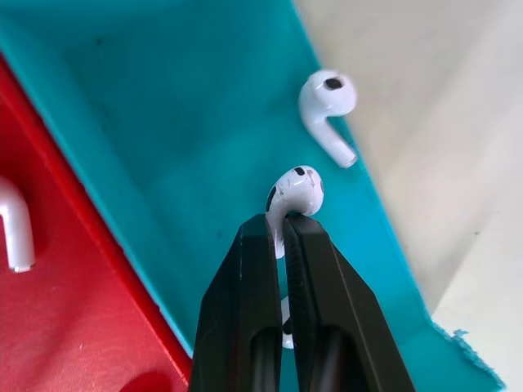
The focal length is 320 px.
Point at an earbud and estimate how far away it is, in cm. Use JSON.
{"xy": [328, 94], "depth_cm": 11.6}
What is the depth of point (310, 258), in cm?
7.1
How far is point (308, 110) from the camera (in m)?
0.124
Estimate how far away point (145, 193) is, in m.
0.122
